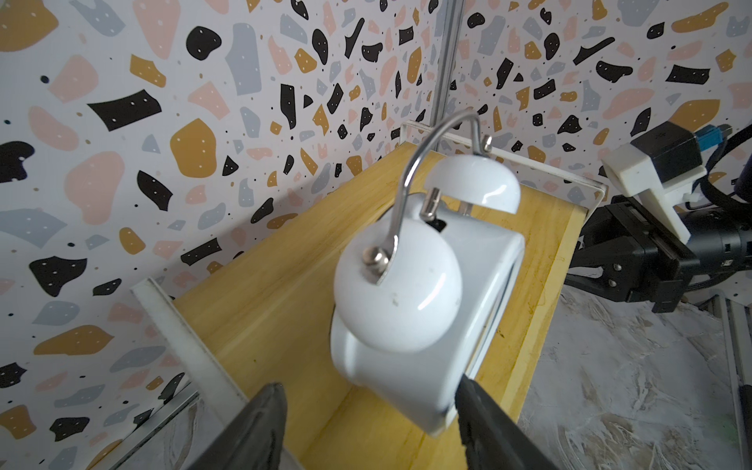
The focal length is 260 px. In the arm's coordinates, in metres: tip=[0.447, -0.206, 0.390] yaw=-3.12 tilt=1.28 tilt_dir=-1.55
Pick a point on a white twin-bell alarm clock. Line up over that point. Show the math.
White twin-bell alarm clock: pixel (407, 305)
Where the gripper would land: (372, 393)
Gap right in the picture ≈ 0.008 m
Gap up in the picture ≈ 0.001 m
Picture right, in the arm's axes = (cos(yaw), sin(yaw)) = (cos(-3.12), sin(-3.12)) = (-1.000, -0.022)
Picture up, in the arm's axes = (-sin(yaw), cos(yaw)) = (0.022, -1.000)
Move = gap right * picture right + gap up * picture up = 0.008 * (-1.000, -0.022) + 0.001 * (0.022, -1.000) = (-0.008, -0.001) m
New position = tip + move = (0.447, -0.206) + (-0.008, -0.001) = (0.439, -0.207) m
Distance to move = sqrt((-0.008)^2 + (-0.001)^2) = 0.008 m
Already lined up (within 0.02 m)? 0.008 < 0.02, so yes
